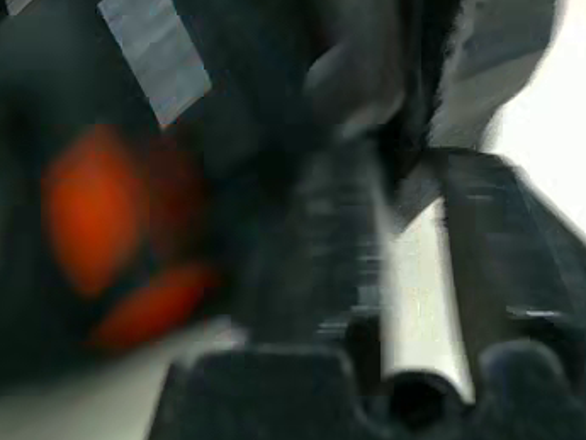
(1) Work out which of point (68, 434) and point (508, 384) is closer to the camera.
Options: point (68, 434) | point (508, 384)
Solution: point (508, 384)
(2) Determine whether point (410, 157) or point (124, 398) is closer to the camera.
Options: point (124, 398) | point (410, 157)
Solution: point (410, 157)
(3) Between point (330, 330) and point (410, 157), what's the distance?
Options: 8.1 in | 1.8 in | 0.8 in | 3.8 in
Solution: 1.8 in
